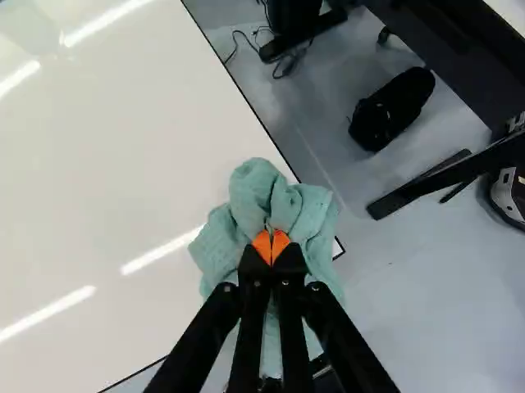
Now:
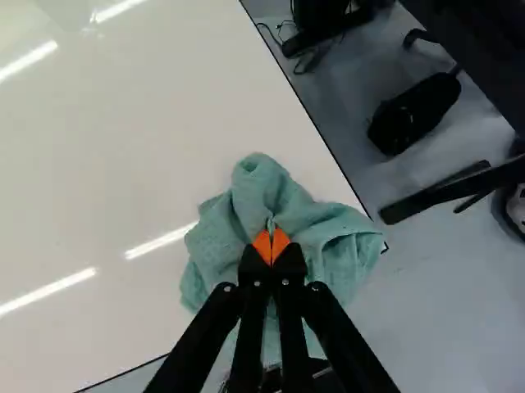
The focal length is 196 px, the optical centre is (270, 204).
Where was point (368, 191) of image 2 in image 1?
[355, 189]
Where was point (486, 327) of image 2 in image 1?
[482, 314]
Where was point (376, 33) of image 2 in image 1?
[350, 33]
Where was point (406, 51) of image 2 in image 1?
[381, 47]
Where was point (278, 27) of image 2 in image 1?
[254, 33]
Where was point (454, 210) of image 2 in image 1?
[440, 201]
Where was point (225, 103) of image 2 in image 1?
[182, 120]
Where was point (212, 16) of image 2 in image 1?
[167, 35]
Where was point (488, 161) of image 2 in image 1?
[469, 150]
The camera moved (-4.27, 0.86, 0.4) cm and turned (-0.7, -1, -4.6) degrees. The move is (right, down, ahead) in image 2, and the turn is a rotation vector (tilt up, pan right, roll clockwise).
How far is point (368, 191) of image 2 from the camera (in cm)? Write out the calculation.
In image 1: (355, 189)
Lens distortion: small
Without the rotation = (355, 189) rotated by (0.7, 1, 4.6) degrees = (360, 194)
Disparity in x = 360 − 368 = -8 px, too small to triangulate
Estimated depth ≈ 98.7 cm
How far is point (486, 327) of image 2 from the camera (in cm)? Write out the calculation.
In image 1: (482, 314)
Lens distortion: too large to triangulate
Estimated depth ≈ 84.0 cm
